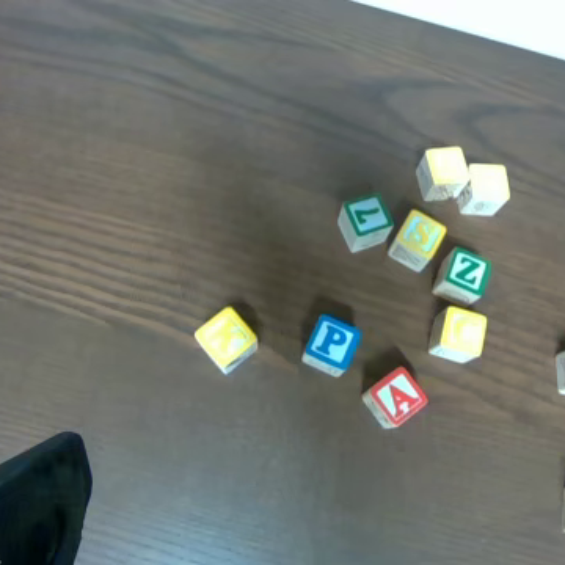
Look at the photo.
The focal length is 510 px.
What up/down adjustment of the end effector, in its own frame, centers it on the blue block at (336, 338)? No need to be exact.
For the arm to point straight at the blue block at (336, 338), its up/down shift in the end effector's frame is 4 in down.
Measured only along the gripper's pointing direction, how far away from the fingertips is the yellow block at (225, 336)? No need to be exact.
Along the gripper's pointing direction, the yellow block at (225, 336) lies ahead of the fingertips by 8 in.
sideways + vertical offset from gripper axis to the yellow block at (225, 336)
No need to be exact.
The in-plane displacement from the gripper axis to the yellow block at (225, 336) amounts to 3 in left and 4 in down.
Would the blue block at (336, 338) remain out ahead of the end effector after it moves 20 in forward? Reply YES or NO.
NO
